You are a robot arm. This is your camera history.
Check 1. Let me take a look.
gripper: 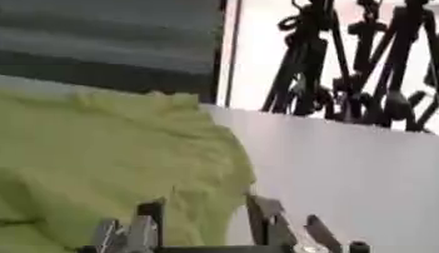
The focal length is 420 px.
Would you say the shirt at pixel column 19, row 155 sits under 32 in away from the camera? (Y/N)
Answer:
Y.
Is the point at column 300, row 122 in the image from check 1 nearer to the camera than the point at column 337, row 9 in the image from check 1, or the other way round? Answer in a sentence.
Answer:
It's the point at column 300, row 122 in the image from check 1.
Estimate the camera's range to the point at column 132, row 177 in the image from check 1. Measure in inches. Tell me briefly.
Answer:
Approximately 14.3 in.
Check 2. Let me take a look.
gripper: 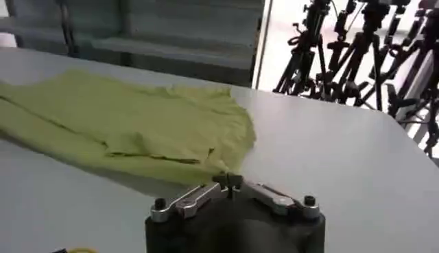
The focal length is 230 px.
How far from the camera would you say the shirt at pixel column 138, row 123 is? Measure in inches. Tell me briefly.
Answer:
Looks like 15.9 in.
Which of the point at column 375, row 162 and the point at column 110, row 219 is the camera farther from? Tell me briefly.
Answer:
The point at column 375, row 162 lies farther out.
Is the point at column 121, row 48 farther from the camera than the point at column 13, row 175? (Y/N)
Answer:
Y.
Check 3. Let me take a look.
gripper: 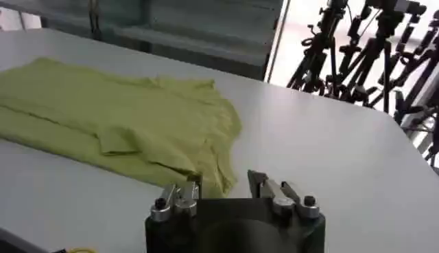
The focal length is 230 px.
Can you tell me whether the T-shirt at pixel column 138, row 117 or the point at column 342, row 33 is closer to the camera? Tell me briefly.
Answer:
The T-shirt at pixel column 138, row 117, I think.
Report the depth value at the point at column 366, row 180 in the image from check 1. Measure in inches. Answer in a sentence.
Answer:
The camera is 16.0 in from the point at column 366, row 180 in the image from check 1.
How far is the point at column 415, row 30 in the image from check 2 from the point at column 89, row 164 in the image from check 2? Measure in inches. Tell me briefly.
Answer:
They're about 61.3 in apart.
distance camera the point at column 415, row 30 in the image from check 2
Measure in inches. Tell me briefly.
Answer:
Roughly 45.7 in from the viewpoint.
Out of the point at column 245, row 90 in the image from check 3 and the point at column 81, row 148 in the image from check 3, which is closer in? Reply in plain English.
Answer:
Should be the point at column 81, row 148 in the image from check 3.
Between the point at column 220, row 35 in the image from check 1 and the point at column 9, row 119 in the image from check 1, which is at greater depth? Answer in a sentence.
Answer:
The more distant is the point at column 220, row 35 in the image from check 1.
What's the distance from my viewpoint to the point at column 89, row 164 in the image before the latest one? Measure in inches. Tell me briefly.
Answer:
Maybe 12.1 in.
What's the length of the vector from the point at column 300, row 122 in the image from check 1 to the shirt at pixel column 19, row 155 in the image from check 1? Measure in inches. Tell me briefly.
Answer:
It's about 13.2 in.
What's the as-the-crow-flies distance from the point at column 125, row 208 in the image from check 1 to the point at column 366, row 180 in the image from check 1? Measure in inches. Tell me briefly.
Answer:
That's roughly 9.2 in.
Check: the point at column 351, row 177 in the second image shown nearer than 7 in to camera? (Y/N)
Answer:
N.
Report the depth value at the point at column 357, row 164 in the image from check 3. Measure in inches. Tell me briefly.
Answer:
It's 15.2 in away.
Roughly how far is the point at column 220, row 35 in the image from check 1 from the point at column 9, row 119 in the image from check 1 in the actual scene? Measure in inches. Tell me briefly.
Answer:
That's roughly 23.5 in.
